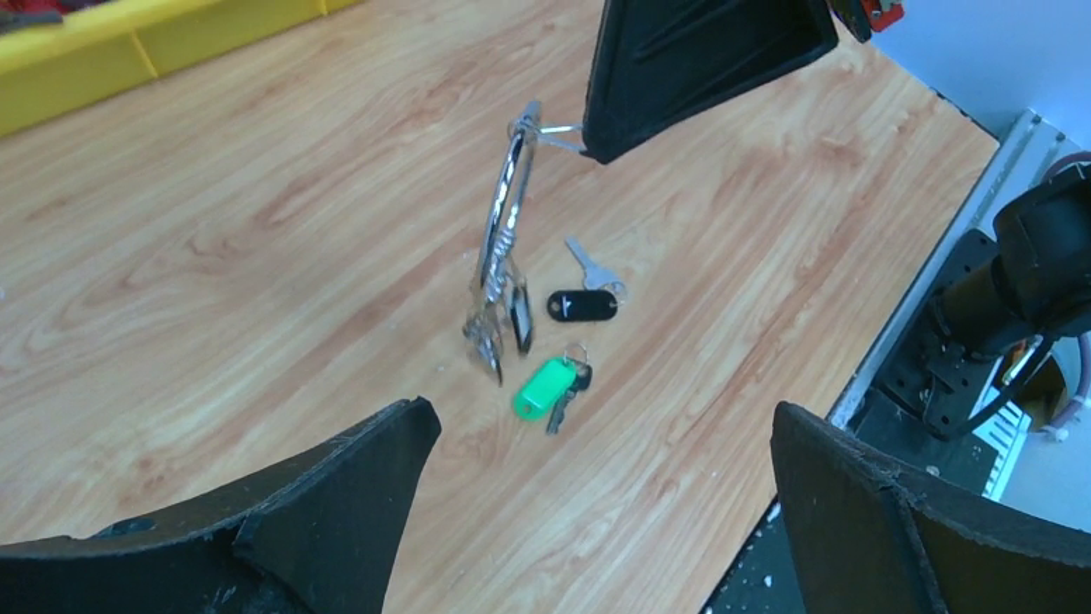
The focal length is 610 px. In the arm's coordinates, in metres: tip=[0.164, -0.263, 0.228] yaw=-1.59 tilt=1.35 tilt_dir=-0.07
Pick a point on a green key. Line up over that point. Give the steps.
Green key: pixel (551, 382)
Spot straight below the gripper: (515, 541)
Offset right in the image: about 0.015 m
Offset up in the image: about 0.095 m
Image right, in the arm's axes = (cos(yaw), sin(yaw)) = (cos(-1.59), sin(-1.59)) = (-0.019, -1.000)
Image up, in the arm's axes = (-sin(yaw), cos(yaw)) = (1.000, -0.019)
Move = offset right * image right + offset up * image up = 0.015 * (-0.019, -1.000) + 0.095 * (1.000, -0.019) = (0.095, -0.017) m
New position = tip + move = (0.164, -0.263) + (0.095, -0.017) = (0.259, -0.280) m
Distance to move = sqrt(0.095^2 + (-0.017)^2) = 0.097 m
Lined up to begin with (within 0.02 m)? 0.097 >= 0.02, so no
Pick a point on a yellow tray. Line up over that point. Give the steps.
Yellow tray: pixel (120, 42)
Spot straight below the gripper: (515, 541)
Offset right in the image: about -0.262 m
Offset up in the image: about 0.271 m
Image right, in the arm's axes = (cos(yaw), sin(yaw)) = (cos(-1.59), sin(-1.59)) = (-0.019, -1.000)
Image up, in the arm's axes = (-sin(yaw), cos(yaw)) = (1.000, -0.019)
Move = offset right * image right + offset up * image up = -0.262 * (-0.019, -1.000) + 0.271 * (1.000, -0.019) = (0.276, 0.257) m
New position = tip + move = (0.164, -0.263) + (0.276, 0.257) = (0.440, -0.006) m
Distance to move = sqrt(0.276^2 + 0.257^2) = 0.377 m
Lined up to begin with (within 0.02 m)? 0.377 >= 0.02, so no
